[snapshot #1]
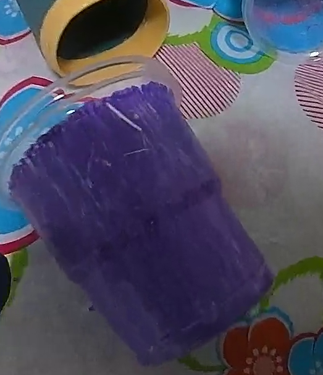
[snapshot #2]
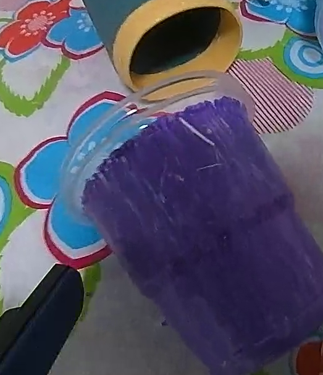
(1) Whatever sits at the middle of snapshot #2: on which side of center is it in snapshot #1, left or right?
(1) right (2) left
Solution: 2
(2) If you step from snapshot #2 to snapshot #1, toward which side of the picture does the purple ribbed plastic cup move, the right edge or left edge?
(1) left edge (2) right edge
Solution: 1
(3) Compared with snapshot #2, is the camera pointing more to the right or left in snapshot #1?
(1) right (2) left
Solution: 1
